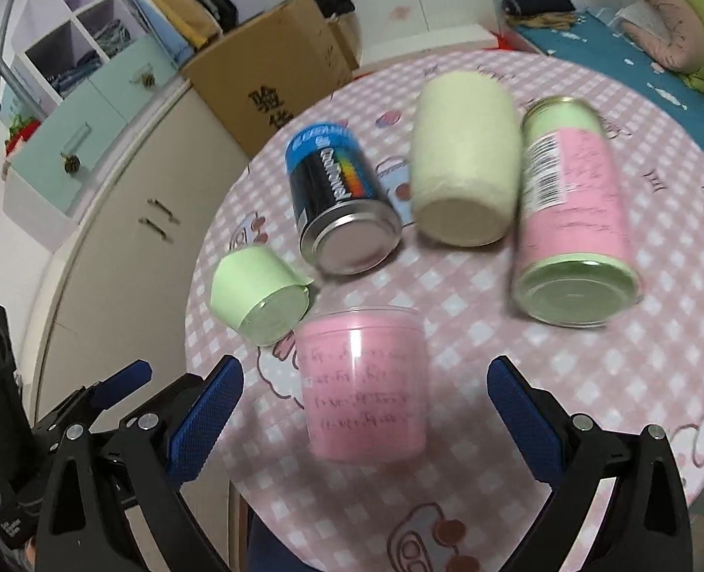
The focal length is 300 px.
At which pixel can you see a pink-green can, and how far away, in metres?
(574, 219), 0.102 metres

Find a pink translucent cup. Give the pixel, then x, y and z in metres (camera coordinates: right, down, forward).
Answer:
(362, 387), at (0.004, 0.041, 0.119)

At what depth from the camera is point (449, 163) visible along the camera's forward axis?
5.73 inches

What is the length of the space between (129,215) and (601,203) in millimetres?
886

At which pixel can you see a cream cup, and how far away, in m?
(461, 160), 0.143 m

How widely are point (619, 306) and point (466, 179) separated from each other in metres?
0.102

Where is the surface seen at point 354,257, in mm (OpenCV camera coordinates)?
(2, -18, 191)

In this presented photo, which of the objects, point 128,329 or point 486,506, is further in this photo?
point 128,329

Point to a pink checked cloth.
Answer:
(609, 347)

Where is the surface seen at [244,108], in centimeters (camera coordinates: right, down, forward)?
(-38.5, -61.9, 89.4)

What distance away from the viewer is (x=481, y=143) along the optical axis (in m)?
0.142

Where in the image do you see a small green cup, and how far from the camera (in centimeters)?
[259, 292], 17.8 centimeters

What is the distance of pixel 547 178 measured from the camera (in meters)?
0.121

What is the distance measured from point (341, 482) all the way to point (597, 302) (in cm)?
16.9

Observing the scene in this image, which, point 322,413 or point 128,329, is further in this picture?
point 128,329

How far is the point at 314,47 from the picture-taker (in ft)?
2.342

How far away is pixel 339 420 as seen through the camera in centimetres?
11.9

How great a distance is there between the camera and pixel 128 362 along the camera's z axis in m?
0.582

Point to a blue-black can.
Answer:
(338,199)

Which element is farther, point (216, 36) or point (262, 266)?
point (216, 36)

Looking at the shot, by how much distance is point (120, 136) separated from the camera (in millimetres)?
660

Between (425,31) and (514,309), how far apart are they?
5.281 ft

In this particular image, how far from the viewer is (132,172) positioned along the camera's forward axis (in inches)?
24.76
